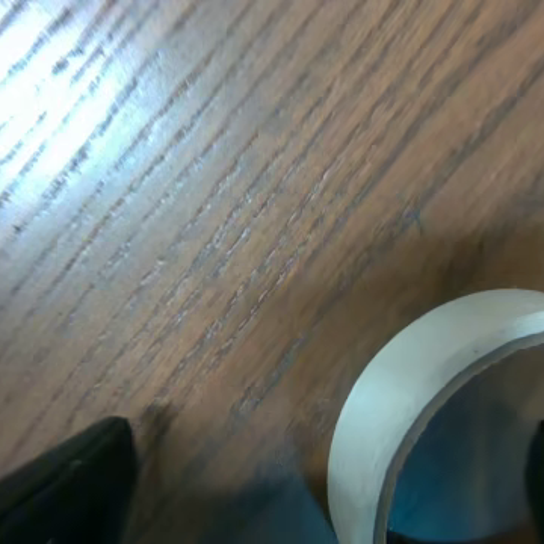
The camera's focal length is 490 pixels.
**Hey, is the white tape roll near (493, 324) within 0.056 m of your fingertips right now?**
Yes

